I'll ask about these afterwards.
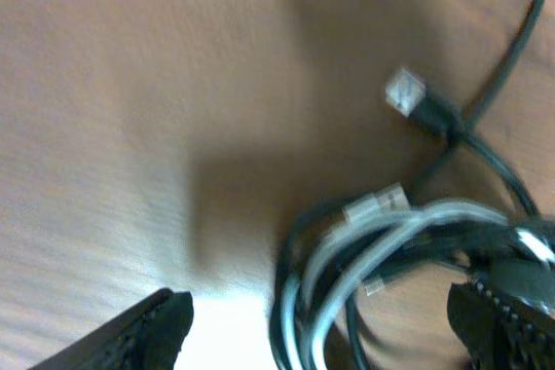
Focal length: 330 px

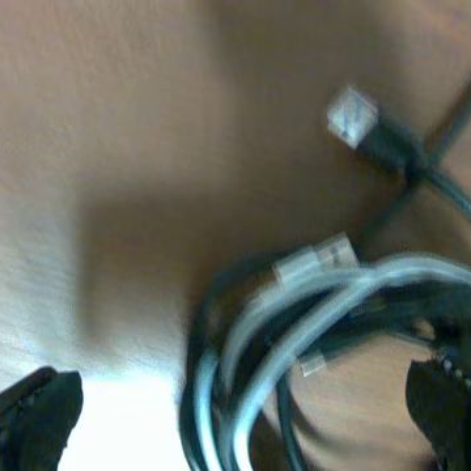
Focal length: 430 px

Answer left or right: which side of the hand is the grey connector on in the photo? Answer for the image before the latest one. right
